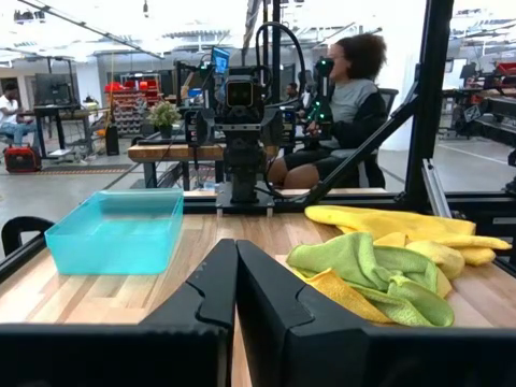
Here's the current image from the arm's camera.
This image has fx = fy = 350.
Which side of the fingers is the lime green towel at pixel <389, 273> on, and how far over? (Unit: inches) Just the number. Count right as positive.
8.1
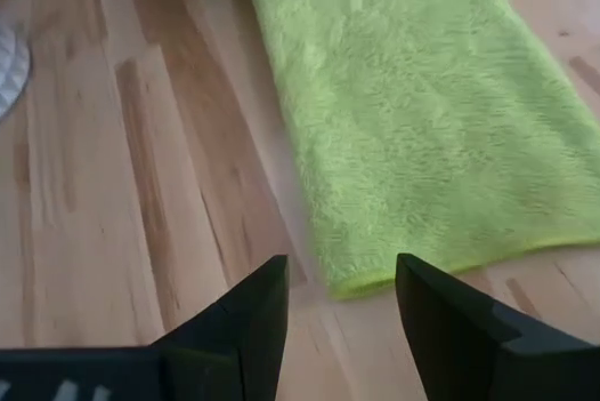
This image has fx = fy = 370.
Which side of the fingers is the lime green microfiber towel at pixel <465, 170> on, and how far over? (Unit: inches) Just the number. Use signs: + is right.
2.9
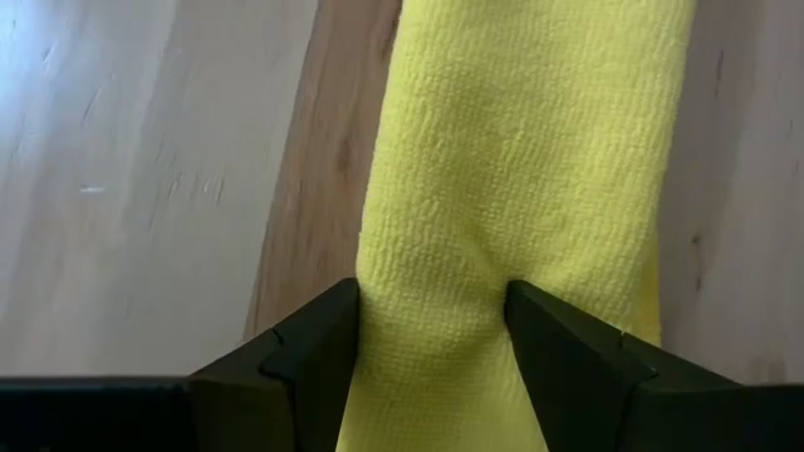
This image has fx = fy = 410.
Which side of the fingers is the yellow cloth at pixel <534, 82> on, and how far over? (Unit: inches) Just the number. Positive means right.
0.9
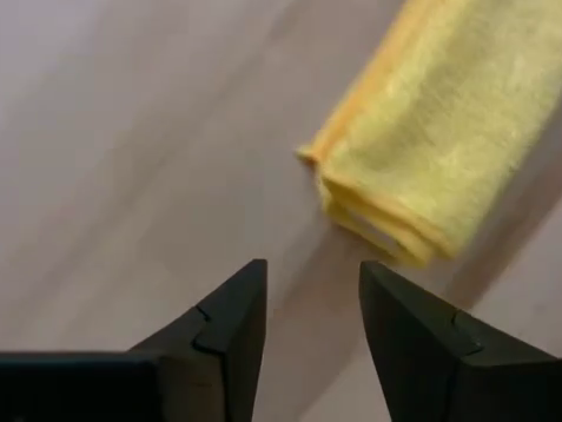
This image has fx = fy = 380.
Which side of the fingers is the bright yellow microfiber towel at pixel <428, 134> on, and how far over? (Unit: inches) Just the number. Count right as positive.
1.7
